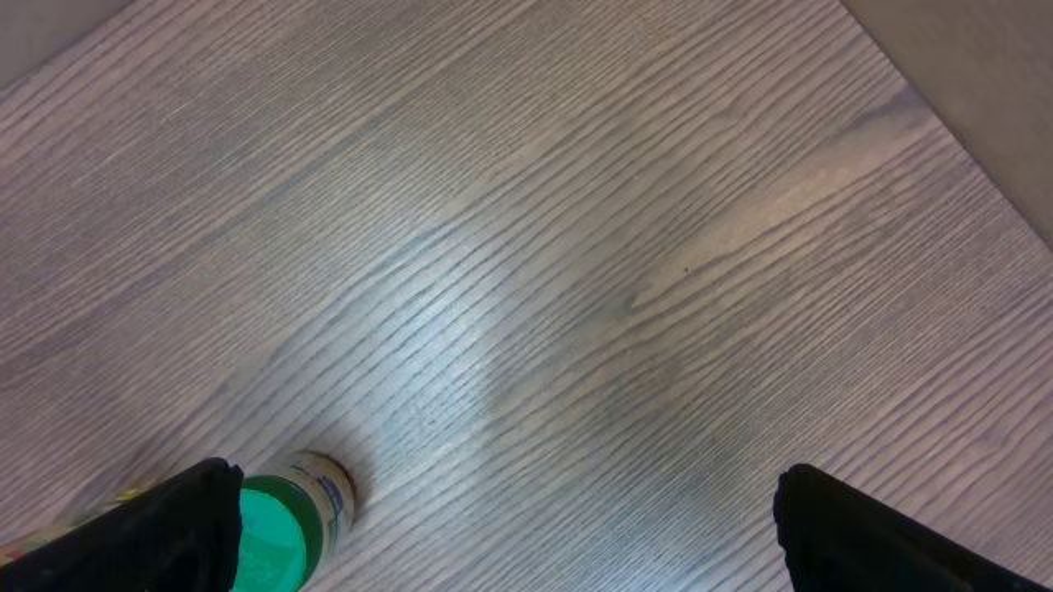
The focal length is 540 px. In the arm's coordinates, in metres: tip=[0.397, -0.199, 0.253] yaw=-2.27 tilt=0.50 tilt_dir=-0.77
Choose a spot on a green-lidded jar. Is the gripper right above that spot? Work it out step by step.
Green-lidded jar: pixel (298, 499)
Going straight down, the gripper lands at: (508, 374)
Gap right in the picture ~ -0.109 m
Gap up in the picture ~ -0.059 m
Picture right, in the arm's axes = (cos(yaw), sin(yaw)) = (cos(-2.27), sin(-2.27)) = (-0.644, -0.765)
Picture up, in the arm's axes = (-sin(yaw), cos(yaw)) = (0.765, -0.644)
Move = gap right * picture right + gap up * picture up = -0.109 * (-0.644, -0.765) + (-0.059) * (0.765, -0.644) = (0.025, 0.121) m
New position = tip + move = (0.397, -0.199) + (0.025, 0.121) = (0.422, -0.078) m
Distance to move = sqrt(0.025**2 + 0.121**2) = 0.124 m
Lined up (within 0.02 m)? 0.124 >= 0.02, so no
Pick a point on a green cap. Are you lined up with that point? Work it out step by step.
Green cap: pixel (272, 553)
Going straight down, the gripper lands at: (508, 374)
Gap right in the picture ~ -0.117 m
Gap up in the picture ~ -0.083 m
Picture right, in the arm's axes = (cos(yaw), sin(yaw)) = (cos(-2.27), sin(-2.27)) = (-0.644, -0.765)
Picture up, in the arm's axes = (-sin(yaw), cos(yaw)) = (0.765, -0.644)
Move = gap right * picture right + gap up * picture up = -0.117 * (-0.644, -0.765) + (-0.083) * (0.765, -0.644) = (0.012, 0.143) m
New position = tip + move = (0.397, -0.199) + (0.012, 0.143) = (0.409, -0.056) m
Distance to move = sqrt(0.012**2 + 0.143**2) = 0.144 m
Lined up (within 0.02 m)? 0.144 >= 0.02, so no
